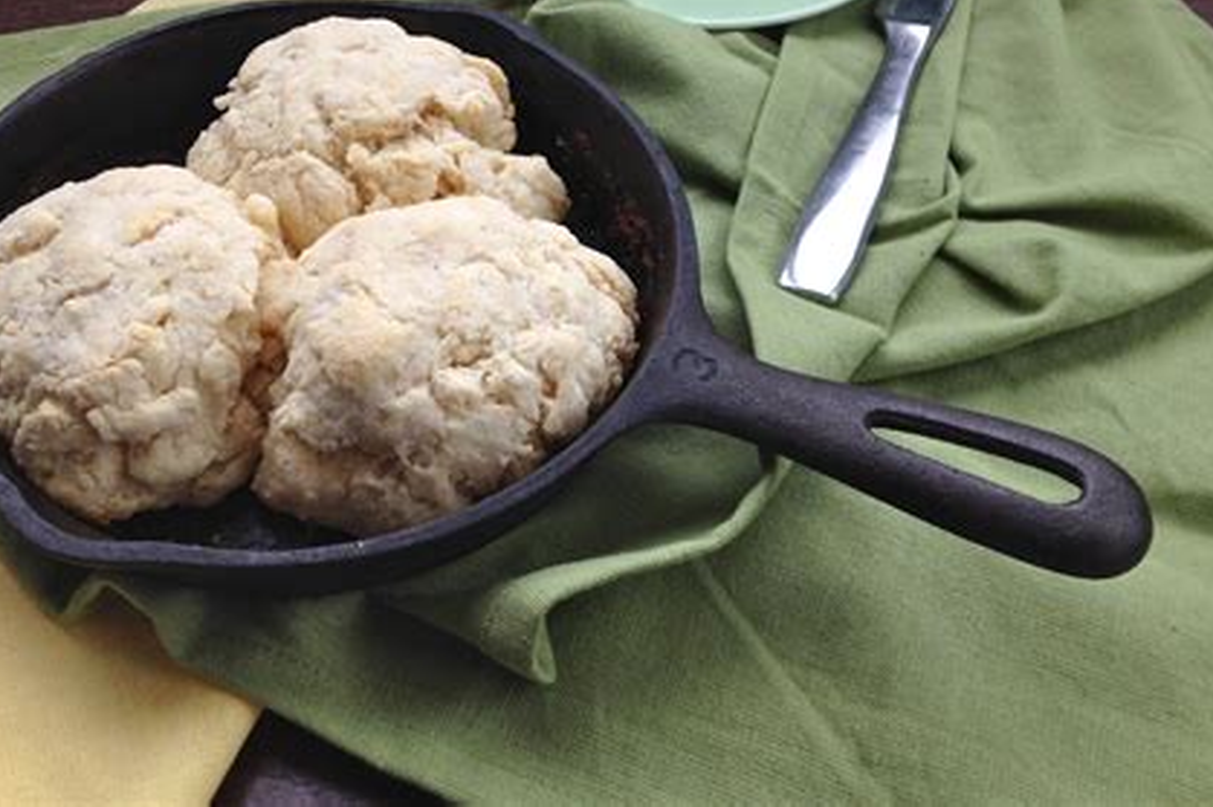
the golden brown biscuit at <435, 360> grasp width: 3 in
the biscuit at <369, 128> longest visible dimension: 3 in
